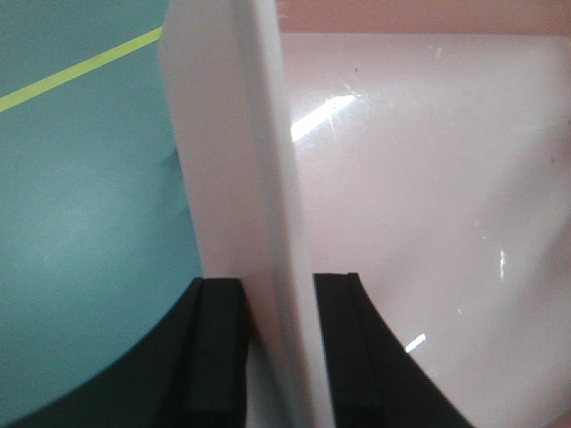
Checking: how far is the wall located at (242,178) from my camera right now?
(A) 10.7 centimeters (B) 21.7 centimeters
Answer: (A) 10.7 centimeters
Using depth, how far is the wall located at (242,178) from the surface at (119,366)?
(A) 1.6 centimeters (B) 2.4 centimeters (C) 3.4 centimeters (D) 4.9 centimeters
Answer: (D) 4.9 centimeters
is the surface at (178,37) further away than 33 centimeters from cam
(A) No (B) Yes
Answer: (A) No
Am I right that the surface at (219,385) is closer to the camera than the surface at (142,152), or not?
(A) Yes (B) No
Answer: (A) Yes
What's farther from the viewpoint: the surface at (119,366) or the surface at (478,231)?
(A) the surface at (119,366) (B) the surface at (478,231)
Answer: (B) the surface at (478,231)
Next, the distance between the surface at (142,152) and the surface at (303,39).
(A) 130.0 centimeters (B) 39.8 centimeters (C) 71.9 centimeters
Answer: (A) 130.0 centimeters
